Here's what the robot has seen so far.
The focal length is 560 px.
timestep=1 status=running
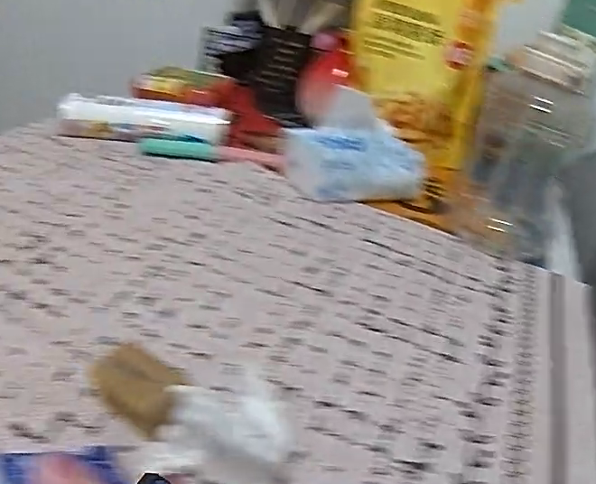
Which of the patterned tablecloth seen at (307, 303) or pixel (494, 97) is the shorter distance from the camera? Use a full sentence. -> Checking the patterned tablecloth seen at (307, 303) against pixel (494, 97), the one with less depth is the patterned tablecloth seen at (307, 303).
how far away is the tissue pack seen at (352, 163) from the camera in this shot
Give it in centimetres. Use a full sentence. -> The range from the camera to the tissue pack seen at (352, 163) is 55.0 cm.
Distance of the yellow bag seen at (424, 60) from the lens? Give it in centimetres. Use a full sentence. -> The yellow bag seen at (424, 60) is at a depth of 67.3 cm.
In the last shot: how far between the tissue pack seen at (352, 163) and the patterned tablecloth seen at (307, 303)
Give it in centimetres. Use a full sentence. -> From the tissue pack seen at (352, 163) to the patterned tablecloth seen at (307, 303) it is 20.1 cm.
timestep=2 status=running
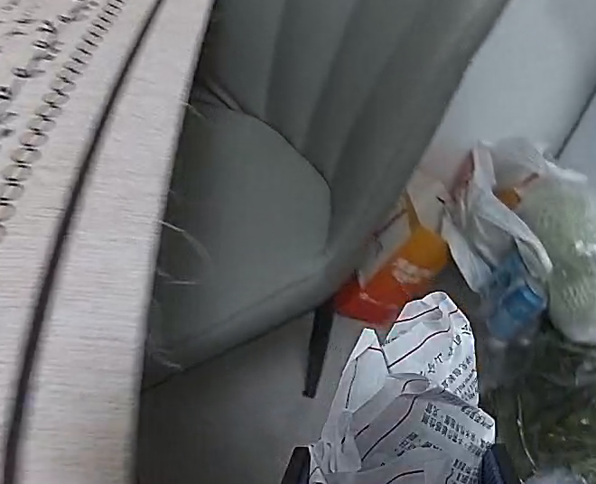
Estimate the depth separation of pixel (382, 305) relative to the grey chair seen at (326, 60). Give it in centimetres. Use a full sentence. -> From the camera, pixel (382, 305) is more distant than the grey chair seen at (326, 60) by 38.2 cm.
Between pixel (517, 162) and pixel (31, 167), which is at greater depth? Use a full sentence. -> Out of pixel (517, 162) and pixel (31, 167), the one further from the camera is pixel (517, 162).
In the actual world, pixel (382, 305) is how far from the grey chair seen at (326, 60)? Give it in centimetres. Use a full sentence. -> Pixel (382, 305) and the grey chair seen at (326, 60) are 54.6 cm apart.
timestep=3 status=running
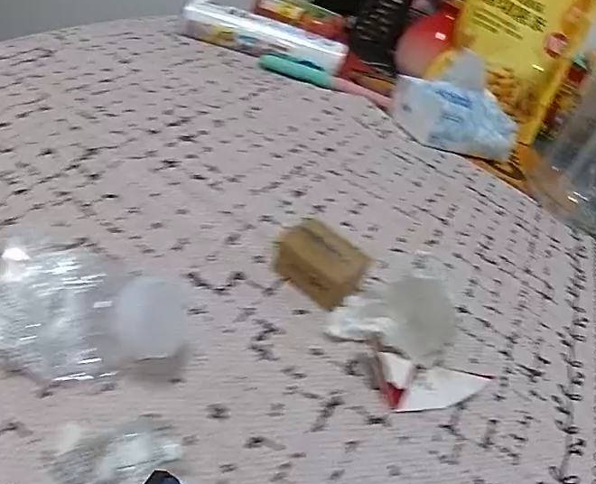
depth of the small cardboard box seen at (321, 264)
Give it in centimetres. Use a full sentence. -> The small cardboard box seen at (321, 264) is at a depth of 30.0 cm.
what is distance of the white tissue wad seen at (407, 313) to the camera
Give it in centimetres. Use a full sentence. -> From the lens, the white tissue wad seen at (407, 313) is about 27.0 cm away.
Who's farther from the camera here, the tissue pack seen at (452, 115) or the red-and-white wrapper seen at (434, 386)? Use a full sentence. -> Of the two, the tissue pack seen at (452, 115) and the red-and-white wrapper seen at (434, 386), the farther is the tissue pack.
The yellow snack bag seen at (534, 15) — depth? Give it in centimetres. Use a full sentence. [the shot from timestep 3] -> The yellow snack bag seen at (534, 15) is at a depth of 67.7 cm.
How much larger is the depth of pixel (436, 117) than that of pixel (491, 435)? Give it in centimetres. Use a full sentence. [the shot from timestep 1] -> Along the viewing axis, pixel (436, 117) lies beyond pixel (491, 435) by 39.4 cm.
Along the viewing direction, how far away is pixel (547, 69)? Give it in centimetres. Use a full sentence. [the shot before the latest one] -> From where the picture was taken, pixel (547, 69) is about 94.6 cm away.
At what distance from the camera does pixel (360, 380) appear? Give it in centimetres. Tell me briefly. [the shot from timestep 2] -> Along the camera's viewing axis, pixel (360, 380) is 11.0 cm out.
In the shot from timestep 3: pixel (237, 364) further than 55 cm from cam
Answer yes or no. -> No.
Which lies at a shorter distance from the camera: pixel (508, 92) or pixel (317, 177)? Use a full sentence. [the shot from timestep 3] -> Between pixel (508, 92) and pixel (317, 177), the lens is nearest to pixel (317, 177).
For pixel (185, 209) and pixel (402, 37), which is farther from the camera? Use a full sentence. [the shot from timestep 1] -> In terms of distance to the camera, between pixel (185, 209) and pixel (402, 37) the larger belongs to pixel (402, 37).
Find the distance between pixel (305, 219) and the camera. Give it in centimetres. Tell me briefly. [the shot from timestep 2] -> The picture puts pixel (305, 219) at a depth of 66.7 cm.
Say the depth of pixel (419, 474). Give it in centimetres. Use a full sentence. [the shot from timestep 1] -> Seen from the camera, pixel (419, 474) lies at a depth of 27.3 cm.
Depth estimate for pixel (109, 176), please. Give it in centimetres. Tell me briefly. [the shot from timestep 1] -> Along the camera's viewing axis, pixel (109, 176) is 54.0 cm out.
